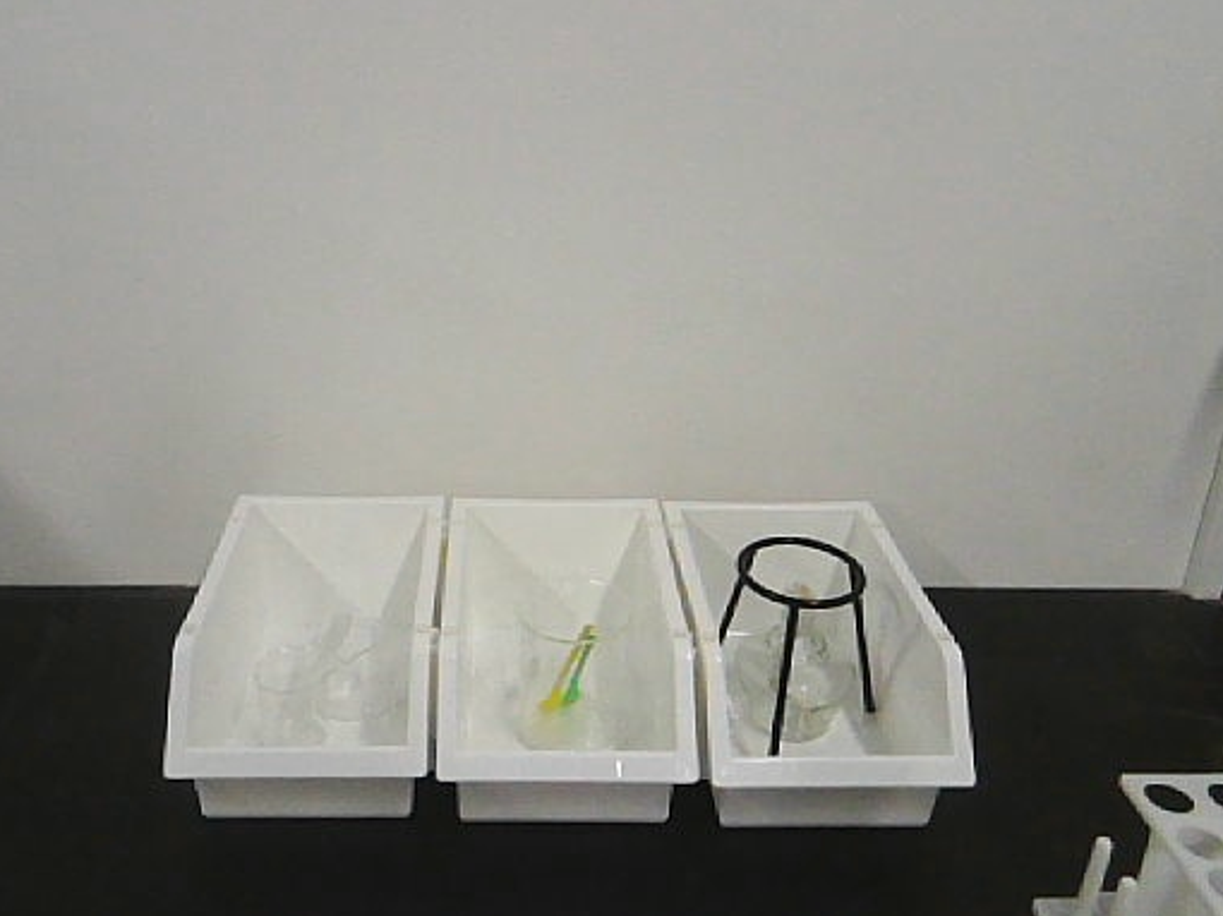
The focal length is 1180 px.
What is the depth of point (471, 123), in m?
0.82
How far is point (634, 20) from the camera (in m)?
0.80
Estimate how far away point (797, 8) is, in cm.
79.4
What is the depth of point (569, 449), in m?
0.93
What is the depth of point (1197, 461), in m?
0.93
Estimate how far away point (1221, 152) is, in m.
0.83
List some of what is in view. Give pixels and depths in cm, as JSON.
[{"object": "yellow green stirrers", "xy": [564, 694], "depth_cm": 81.6}, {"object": "black wire tripod stand", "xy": [859, 567], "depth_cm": 84.6}, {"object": "beaker in middle bin", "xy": [562, 619], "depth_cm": 89.3}, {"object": "glass flask in right bin", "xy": [814, 706], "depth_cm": 81.3}, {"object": "glassware in left bin", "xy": [296, 696], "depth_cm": 82.4}]
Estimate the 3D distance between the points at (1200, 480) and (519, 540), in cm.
54.1
